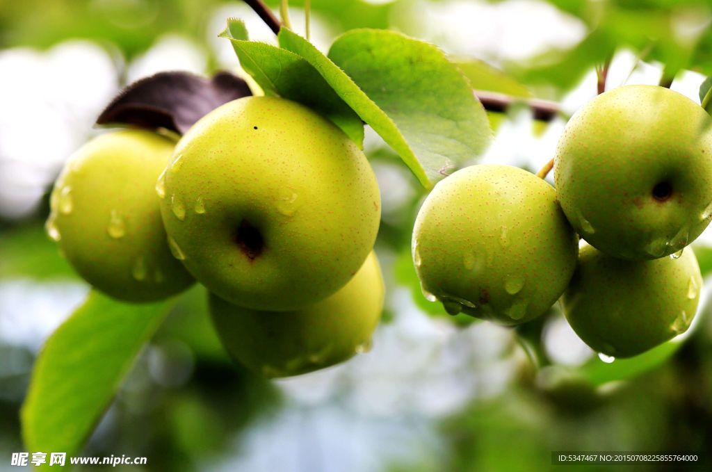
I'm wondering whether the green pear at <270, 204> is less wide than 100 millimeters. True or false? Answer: true
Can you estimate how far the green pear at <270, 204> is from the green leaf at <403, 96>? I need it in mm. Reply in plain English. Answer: approx 59 millimeters
